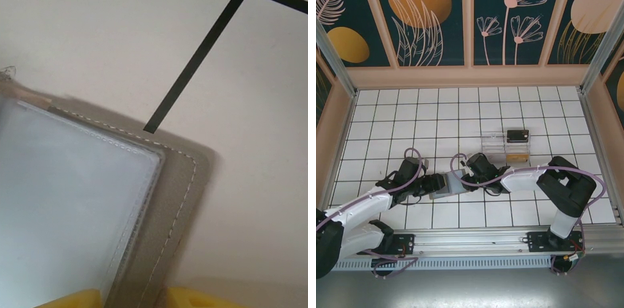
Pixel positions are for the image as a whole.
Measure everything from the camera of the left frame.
<question>Required end-effector translation to the card holder located at <180, 201>?
1) 1.4 cm to the right, 2.6 cm up, 1.6 cm forward
2) 1.4 cm to the right, 2.6 cm down, 1.6 cm forward</question>
<answer>1</answer>
